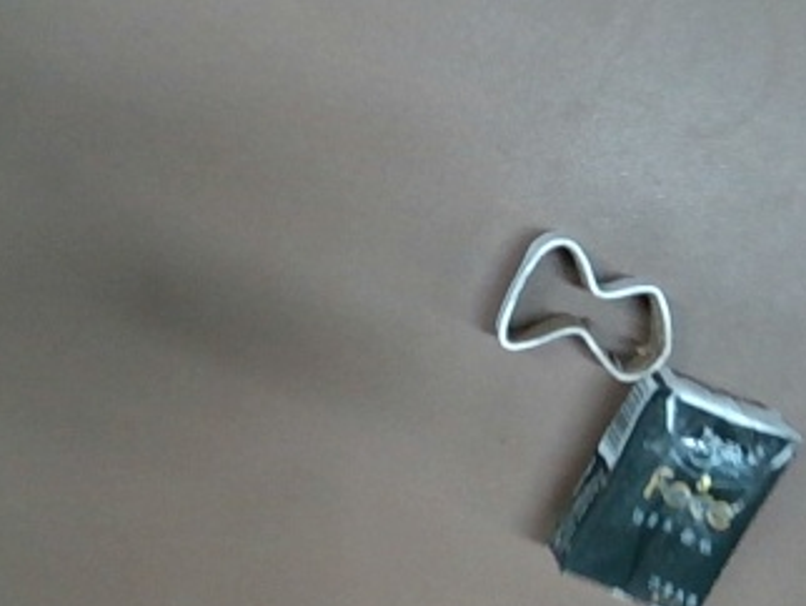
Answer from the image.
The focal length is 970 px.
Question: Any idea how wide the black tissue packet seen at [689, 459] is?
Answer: I'd put it at 5.3 centimeters.

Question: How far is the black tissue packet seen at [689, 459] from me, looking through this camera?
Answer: I'd estimate 30.5 centimeters.

